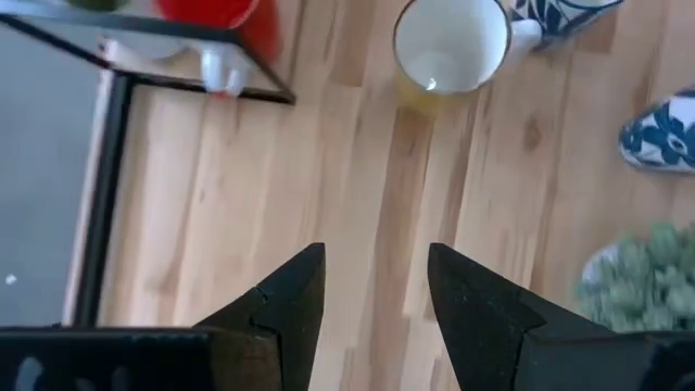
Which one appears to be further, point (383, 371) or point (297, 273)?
point (383, 371)

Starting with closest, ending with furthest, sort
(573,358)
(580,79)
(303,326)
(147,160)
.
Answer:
(573,358)
(303,326)
(580,79)
(147,160)

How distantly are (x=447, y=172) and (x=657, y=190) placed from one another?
0.224 metres

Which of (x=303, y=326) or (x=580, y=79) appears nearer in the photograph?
(x=303, y=326)

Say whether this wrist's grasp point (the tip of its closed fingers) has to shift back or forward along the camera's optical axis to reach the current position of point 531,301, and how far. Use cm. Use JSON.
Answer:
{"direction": "back", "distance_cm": 4.0}

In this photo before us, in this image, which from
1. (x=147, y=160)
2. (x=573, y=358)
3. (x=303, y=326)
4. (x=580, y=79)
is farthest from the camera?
(x=147, y=160)

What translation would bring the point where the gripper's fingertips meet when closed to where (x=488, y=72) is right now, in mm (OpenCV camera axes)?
(100, -120, 170)

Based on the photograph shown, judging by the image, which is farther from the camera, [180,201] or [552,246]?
[180,201]

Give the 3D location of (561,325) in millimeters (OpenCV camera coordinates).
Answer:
(37, 22, 60)

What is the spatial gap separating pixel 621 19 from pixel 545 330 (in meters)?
0.470

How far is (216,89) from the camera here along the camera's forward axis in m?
0.289

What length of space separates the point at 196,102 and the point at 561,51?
42.4 centimetres

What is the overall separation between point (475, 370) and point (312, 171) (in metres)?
0.345

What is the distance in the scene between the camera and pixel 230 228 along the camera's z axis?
415 mm

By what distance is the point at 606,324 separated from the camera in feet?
0.966

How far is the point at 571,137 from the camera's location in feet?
1.261

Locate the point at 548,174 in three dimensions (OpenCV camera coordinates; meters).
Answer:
(0.220, -0.026, 0.386)

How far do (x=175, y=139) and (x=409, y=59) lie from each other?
29.5cm

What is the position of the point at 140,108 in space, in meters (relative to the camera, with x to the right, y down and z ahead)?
(-0.255, -0.110, 0.425)

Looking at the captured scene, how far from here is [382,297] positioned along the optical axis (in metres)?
0.400

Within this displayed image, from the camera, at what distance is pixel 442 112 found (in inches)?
15.60

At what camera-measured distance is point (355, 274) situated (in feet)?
1.323

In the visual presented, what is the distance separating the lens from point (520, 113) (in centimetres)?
38.9

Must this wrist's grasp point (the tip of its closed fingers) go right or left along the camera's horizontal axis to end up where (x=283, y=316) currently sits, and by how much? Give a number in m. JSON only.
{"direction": "left", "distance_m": 0.022}

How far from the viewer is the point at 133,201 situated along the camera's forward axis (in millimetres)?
425

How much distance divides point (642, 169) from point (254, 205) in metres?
0.432

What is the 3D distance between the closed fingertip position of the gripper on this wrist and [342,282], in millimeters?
305
